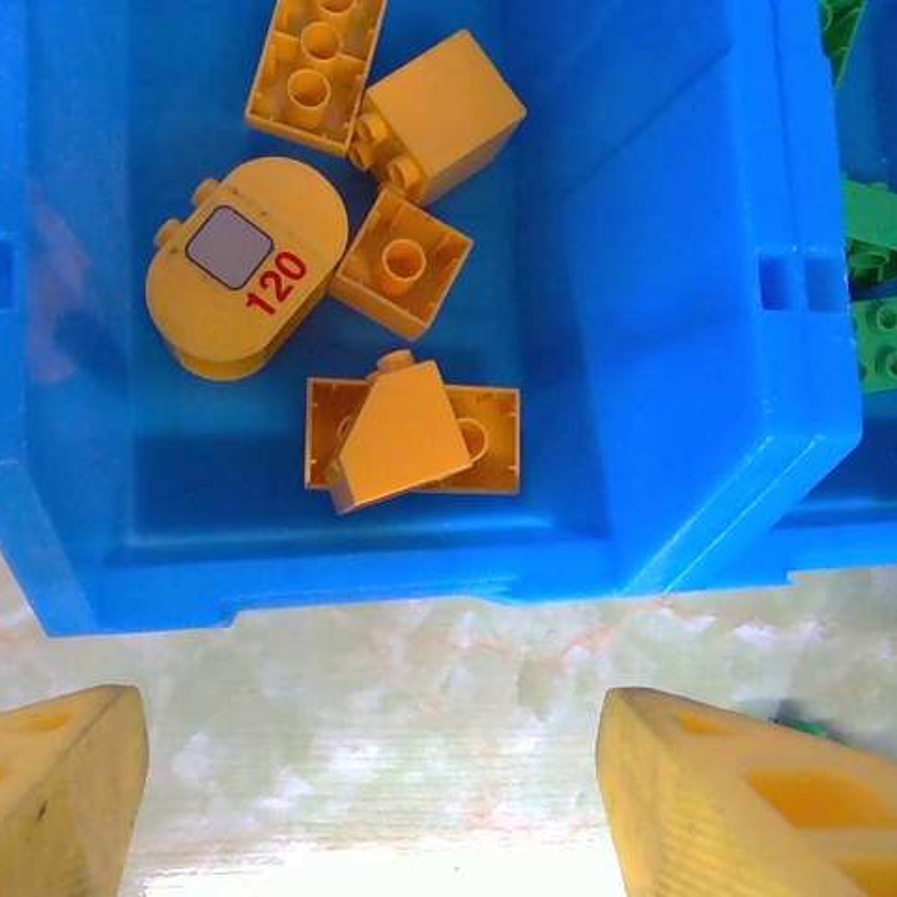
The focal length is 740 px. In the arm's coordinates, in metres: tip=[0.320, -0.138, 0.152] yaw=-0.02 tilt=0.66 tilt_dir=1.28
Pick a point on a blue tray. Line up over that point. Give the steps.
Blue tray: at (651, 284)
Going straight down, the gripper lands at: (304, 613)
Gap right in the image ~ 0.077 m
Gap up in the image ~ 0.078 m
Image right, in the arm's axes = (cos(yaw), sin(yaw)) = (cos(-0.02), sin(-0.02)) = (1.000, -0.020)
Image up, in the arm's axes = (-sin(yaw), cos(yaw)) = (0.020, 1.000)
Move = gap right * image right + gap up * image up = 0.077 * (1.000, -0.020) + 0.078 * (0.020, 1.000) = (0.079, 0.076) m
Goal = tip + move = (0.320, -0.138) + (0.079, 0.076) = (0.399, -0.062) m
Length of the move = sqrt(0.079**2 + 0.076**2) = 0.110 m
Lined up before the move (within 0.02 m)? 0.110 >= 0.02, so no
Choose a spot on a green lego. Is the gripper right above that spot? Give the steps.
Green lego: at (896, 327)
Going straight down, the gripper lands at: (304, 613)
Gap right in the image ~ 0.201 m
Gap up in the image ~ 0.089 m
Image right, in the arm's axes = (cos(yaw), sin(yaw)) = (cos(-0.02), sin(-0.02)) = (1.000, -0.020)
Image up, in the arm's axes = (-sin(yaw), cos(yaw)) = (0.020, 1.000)
Move = gap right * image right + gap up * image up = 0.201 * (1.000, -0.020) + 0.089 * (0.020, 1.000) = (0.203, 0.085) m
Goal = tip + move = (0.320, -0.138) + (0.203, 0.085) = (0.523, -0.053) m
Length of the move = sqrt(0.203**2 + 0.085**2) = 0.220 m
Lined up (within 0.02 m)? 0.220 >= 0.02, so no
